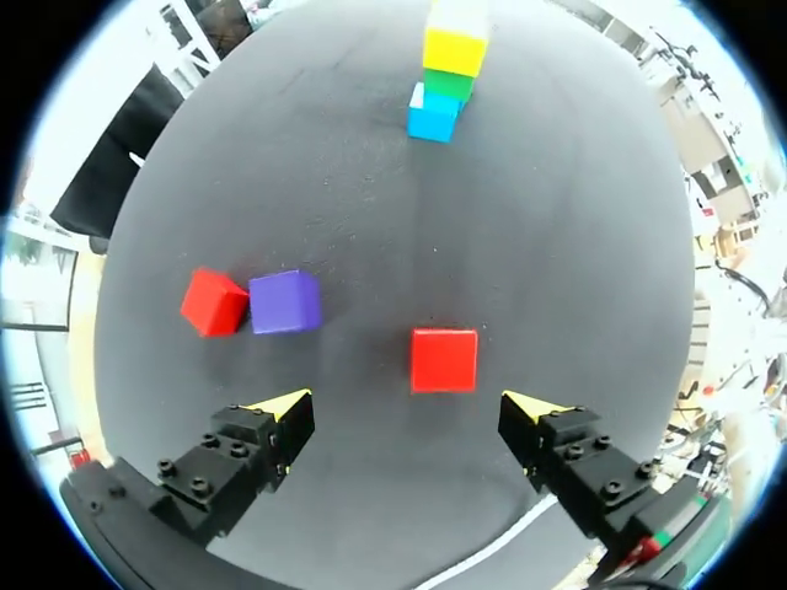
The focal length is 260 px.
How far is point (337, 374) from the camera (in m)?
0.145
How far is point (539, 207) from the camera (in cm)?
15.6
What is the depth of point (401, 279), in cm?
15.0
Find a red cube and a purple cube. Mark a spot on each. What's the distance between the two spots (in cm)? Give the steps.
Red cube: pixel (444, 361), depth ≈ 11.8 cm
Purple cube: pixel (285, 300), depth ≈ 11.8 cm
Difference across the image ≈ 8.2 cm
Depth difference = 11.8 - 11.8 = 0.0 cm
Total distance = √(difference across the image² + depth difference²) = √(8.2² + 0.0²) = 8.2 cm
